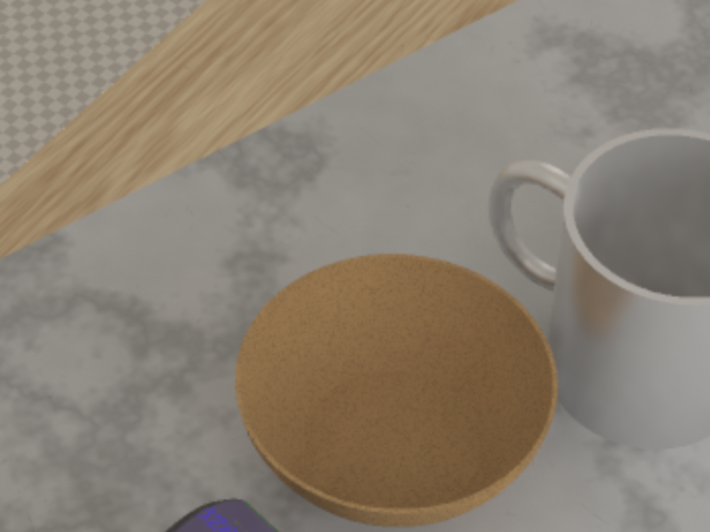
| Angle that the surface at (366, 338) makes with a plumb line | 38 deg |
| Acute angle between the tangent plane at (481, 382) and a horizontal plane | 50 deg |
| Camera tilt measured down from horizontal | 50 deg |
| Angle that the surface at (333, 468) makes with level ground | 0 deg |
